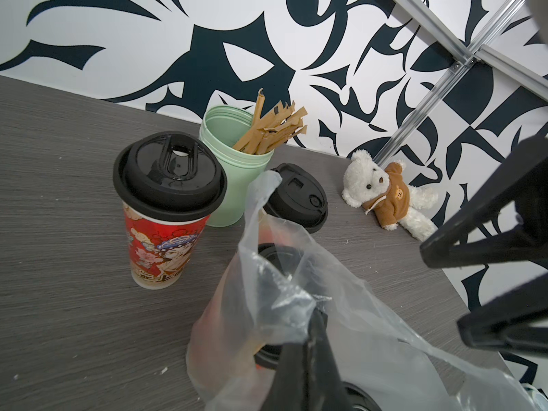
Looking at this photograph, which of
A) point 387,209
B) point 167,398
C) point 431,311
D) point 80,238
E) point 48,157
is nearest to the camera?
point 167,398

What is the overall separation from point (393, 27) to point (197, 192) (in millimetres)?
626

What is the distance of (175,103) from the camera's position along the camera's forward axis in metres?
0.546

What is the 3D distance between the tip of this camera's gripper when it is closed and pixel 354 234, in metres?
0.495

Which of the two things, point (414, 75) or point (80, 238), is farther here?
point (414, 75)

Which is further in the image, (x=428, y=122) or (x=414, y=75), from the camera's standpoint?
(x=428, y=122)

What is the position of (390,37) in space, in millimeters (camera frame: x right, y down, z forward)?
(298, -401, 538)

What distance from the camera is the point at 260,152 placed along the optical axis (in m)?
0.318

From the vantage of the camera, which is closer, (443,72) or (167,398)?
(167,398)

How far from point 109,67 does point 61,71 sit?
0.239 feet

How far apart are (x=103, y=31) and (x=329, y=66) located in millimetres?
457

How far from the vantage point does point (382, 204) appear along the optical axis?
0.593 meters

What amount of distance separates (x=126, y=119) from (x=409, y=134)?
2.735ft

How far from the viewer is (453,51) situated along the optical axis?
1.868 feet

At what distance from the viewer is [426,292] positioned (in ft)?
1.731

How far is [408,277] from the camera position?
0.535m

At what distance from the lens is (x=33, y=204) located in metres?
0.321

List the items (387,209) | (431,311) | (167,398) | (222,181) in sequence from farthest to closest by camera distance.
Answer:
(387,209), (431,311), (167,398), (222,181)

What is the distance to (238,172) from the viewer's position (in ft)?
1.046

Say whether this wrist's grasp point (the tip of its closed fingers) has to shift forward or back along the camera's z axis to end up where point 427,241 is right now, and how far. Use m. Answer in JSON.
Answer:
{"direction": "forward", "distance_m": 0.023}

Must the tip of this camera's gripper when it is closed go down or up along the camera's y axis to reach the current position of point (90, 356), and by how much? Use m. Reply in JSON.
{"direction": "down", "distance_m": 0.092}

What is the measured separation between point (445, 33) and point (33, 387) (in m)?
0.905

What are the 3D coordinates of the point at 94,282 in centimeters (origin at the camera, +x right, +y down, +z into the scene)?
(-20.3, 8.2, 29.5)

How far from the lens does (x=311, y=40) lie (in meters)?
0.506

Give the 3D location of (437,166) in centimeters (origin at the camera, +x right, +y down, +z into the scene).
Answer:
(54.5, -12.1, 69.7)

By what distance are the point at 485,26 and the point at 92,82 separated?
0.965 metres

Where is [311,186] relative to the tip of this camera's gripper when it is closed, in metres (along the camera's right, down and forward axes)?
(0.034, -0.069, 0.173)
